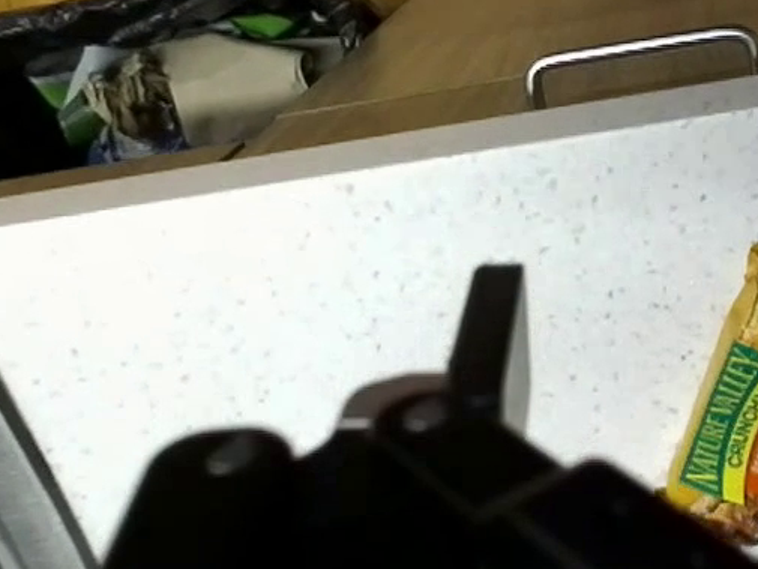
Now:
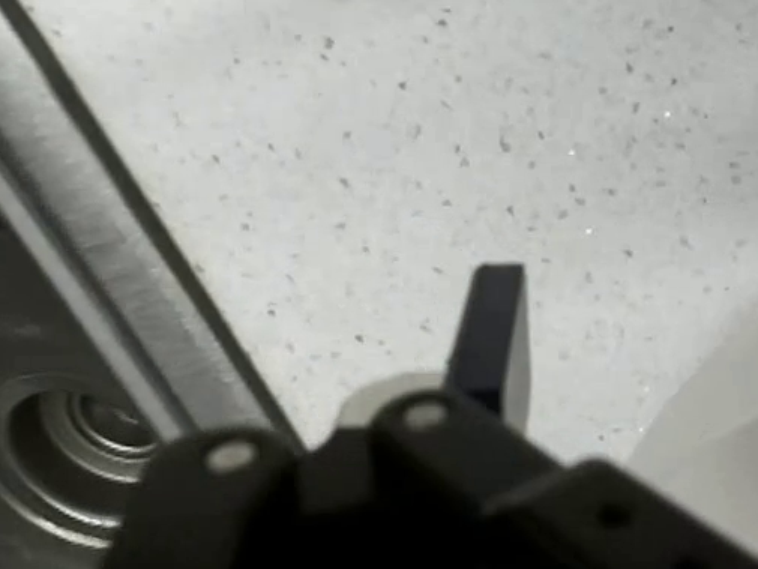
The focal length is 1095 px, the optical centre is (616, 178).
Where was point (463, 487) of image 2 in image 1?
on the gripper
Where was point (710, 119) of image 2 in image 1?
out of view
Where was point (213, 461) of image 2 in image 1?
on the gripper
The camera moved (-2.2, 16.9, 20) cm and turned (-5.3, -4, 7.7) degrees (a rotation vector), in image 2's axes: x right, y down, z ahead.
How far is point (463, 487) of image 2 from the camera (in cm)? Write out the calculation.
In image 1: it moves with the camera, so can't triangulate
Estimated depth ≈ 10.1 cm
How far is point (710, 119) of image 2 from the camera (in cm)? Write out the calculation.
In image 1: out of view, so can't triangulate
Estimated depth ≈ 28.3 cm
